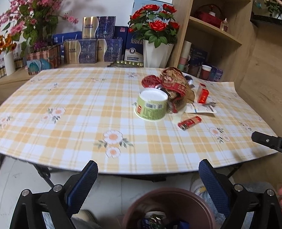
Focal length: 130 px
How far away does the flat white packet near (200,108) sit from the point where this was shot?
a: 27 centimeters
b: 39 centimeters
b
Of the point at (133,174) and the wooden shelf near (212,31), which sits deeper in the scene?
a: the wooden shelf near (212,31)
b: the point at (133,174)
a
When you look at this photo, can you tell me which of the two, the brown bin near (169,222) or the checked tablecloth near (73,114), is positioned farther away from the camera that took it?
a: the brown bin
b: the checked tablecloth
a
